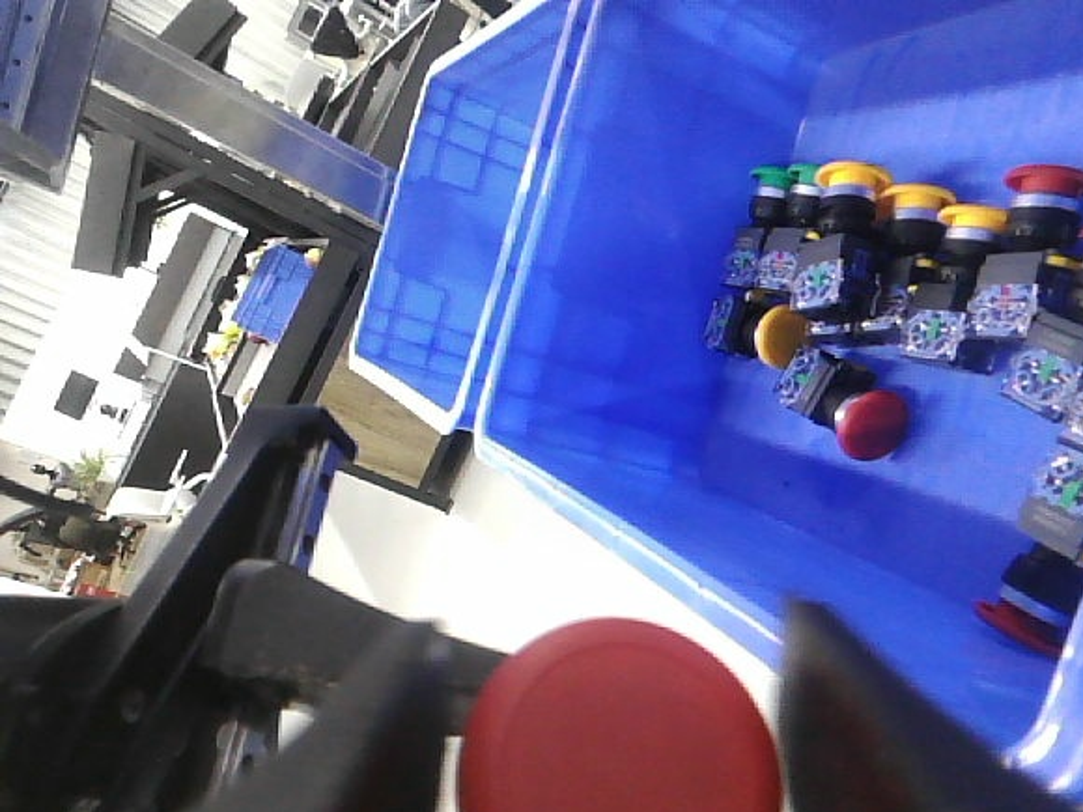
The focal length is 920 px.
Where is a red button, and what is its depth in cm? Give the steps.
Pixel: (620, 756)
Edges: (460, 756), (775, 756)
Size in the image = 775 - 460 = 315 px
True size ~ 3.7 cm
Depth = focal length * true size / size in the image = 920 * 3.7 / 315 = 10.8 cm
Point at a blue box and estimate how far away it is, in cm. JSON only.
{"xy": [617, 280], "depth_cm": 58.0}
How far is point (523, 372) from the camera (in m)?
0.564
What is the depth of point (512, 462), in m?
0.504
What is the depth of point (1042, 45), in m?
0.453
